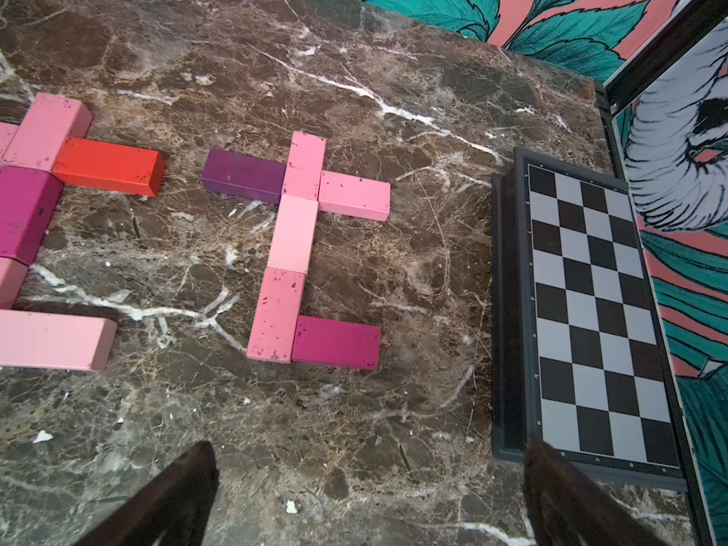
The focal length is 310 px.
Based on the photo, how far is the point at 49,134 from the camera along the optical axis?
222mm

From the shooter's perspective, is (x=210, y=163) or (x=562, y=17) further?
(x=562, y=17)

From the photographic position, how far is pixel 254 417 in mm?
203

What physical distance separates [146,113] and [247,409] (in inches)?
9.42

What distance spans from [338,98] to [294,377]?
251mm

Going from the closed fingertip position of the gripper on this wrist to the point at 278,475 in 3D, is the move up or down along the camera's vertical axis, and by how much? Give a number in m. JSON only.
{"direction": "down", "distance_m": 0.068}

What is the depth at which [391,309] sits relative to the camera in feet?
0.815

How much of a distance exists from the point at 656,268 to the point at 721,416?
163 mm

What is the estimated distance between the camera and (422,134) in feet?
1.044

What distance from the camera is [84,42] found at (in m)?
0.270

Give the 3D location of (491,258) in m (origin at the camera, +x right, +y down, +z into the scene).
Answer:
(0.120, -0.012, 0.286)

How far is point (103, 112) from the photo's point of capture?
252 millimetres

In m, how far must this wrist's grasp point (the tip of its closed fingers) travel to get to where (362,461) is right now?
0.132

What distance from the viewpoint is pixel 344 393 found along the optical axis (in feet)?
0.719

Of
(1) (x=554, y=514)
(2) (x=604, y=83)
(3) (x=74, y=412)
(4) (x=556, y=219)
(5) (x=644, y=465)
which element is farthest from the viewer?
(2) (x=604, y=83)

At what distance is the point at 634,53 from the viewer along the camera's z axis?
422 mm

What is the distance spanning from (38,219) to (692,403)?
610mm

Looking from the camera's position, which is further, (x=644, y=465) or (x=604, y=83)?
(x=604, y=83)

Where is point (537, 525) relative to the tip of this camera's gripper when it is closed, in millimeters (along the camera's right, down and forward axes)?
(47, 14, -10)

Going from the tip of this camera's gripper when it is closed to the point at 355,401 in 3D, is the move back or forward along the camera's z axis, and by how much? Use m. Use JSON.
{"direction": "forward", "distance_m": 0.125}

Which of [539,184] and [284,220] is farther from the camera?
[539,184]

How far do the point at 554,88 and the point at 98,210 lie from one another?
499 mm

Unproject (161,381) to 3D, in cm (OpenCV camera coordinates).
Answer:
(-13.1, 6.6, 19.9)

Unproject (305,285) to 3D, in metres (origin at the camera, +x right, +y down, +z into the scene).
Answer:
(-0.045, 0.010, 0.240)

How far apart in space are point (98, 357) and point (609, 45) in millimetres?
641

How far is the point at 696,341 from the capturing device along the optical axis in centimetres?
33.0

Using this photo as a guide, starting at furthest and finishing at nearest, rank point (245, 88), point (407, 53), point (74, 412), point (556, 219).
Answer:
point (407, 53) → point (245, 88) → point (556, 219) → point (74, 412)
